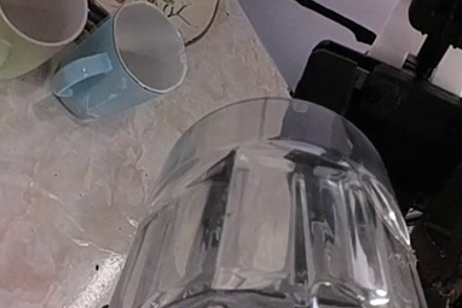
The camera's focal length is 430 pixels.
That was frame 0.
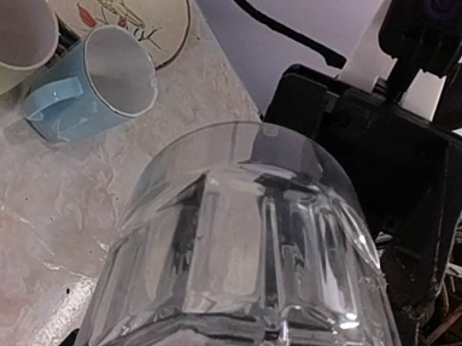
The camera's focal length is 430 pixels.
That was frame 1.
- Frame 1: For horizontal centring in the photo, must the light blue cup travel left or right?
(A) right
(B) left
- A
